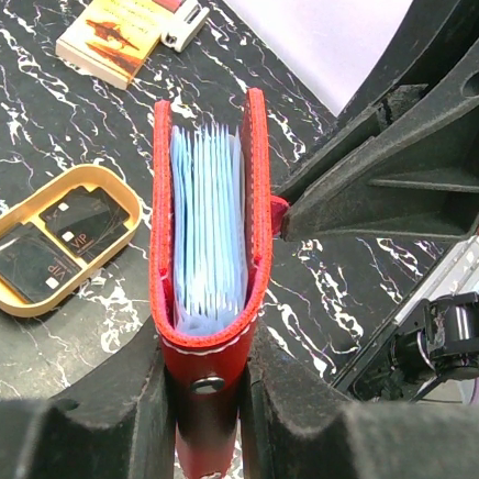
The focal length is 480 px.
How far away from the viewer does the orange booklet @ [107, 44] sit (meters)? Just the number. 0.664
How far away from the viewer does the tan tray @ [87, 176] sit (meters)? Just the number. 0.564
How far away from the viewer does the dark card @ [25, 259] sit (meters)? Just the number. 0.496
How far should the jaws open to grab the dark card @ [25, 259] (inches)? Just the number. 3.2
